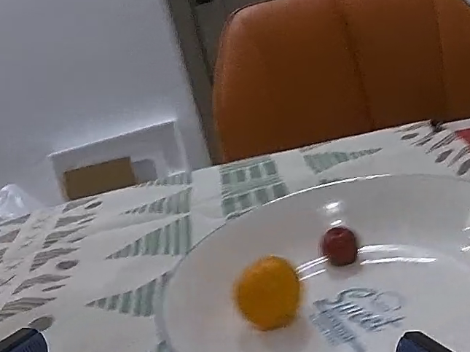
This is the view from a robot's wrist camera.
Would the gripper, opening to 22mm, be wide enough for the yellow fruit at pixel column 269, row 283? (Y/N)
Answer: N.
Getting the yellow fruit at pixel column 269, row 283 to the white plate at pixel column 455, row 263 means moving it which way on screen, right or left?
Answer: Right.
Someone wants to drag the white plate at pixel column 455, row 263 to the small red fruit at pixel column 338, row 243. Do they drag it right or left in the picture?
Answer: Left.
